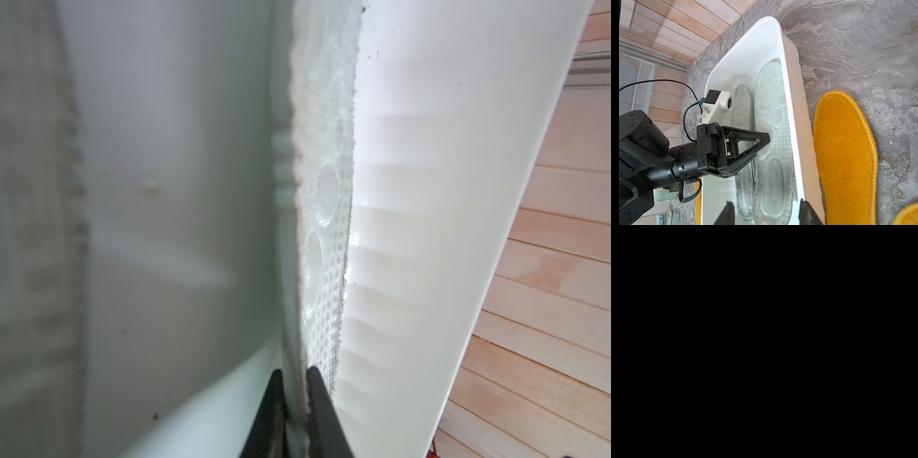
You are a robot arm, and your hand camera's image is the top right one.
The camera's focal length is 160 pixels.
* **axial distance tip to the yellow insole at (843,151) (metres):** 0.11
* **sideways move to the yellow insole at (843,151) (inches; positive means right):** 4
